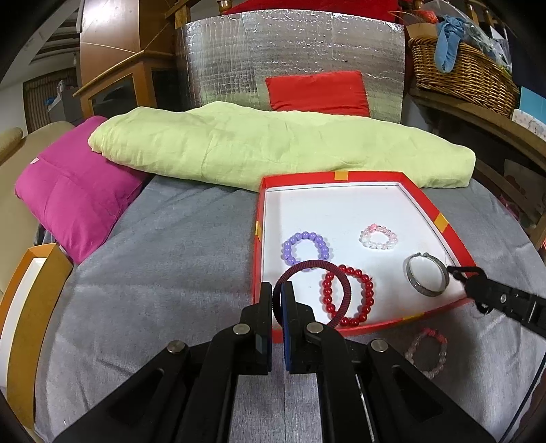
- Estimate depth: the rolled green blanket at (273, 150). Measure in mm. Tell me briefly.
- Approximately 340 mm.
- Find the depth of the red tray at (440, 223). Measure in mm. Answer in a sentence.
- Its depth is about 233 mm.
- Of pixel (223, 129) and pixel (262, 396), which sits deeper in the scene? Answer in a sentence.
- I think pixel (223, 129).
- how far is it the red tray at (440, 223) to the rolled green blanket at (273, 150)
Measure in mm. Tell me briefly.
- 296 mm or so.
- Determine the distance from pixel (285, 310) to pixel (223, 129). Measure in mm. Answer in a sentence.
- My estimate is 389 mm.
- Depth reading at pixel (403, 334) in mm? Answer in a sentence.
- It's 154 mm away.
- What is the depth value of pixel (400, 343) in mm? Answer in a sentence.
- I'd say 148 mm.
